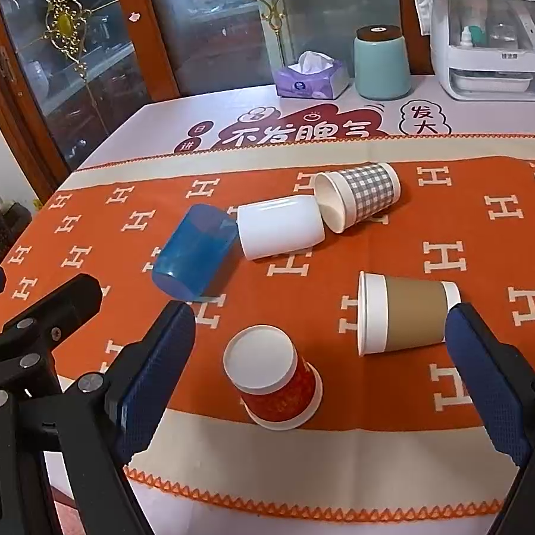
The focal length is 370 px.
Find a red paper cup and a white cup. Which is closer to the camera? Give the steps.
Red paper cup: pixel (275, 379), depth ≈ 23.7 cm
White cup: pixel (281, 225), depth ≈ 40.4 cm
Depths: 23.7 < 40.4
Answer: red paper cup
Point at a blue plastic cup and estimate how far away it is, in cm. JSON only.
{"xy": [194, 252], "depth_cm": 39.0}
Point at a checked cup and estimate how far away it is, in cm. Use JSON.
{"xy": [358, 192], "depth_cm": 41.3}
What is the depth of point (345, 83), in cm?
77.4
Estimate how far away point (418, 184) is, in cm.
49.6
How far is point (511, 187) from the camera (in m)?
0.463
